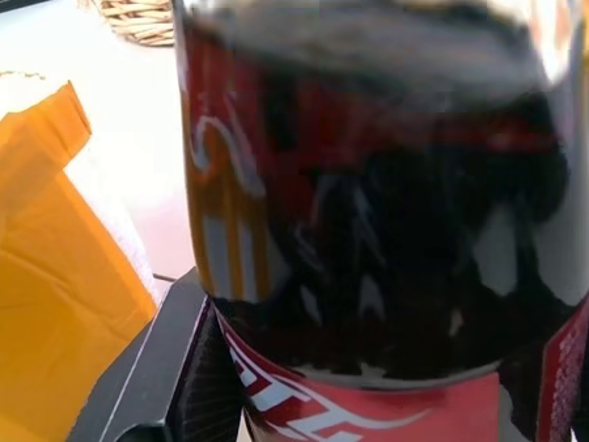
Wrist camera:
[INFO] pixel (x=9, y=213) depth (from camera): 9.9cm.
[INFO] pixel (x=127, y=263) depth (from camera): 13.0cm.
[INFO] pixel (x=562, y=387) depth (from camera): 6.1cm.
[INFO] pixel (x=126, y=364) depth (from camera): 6.4cm.
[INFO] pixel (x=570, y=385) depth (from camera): 6.2cm.
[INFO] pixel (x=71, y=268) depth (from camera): 11.3cm.
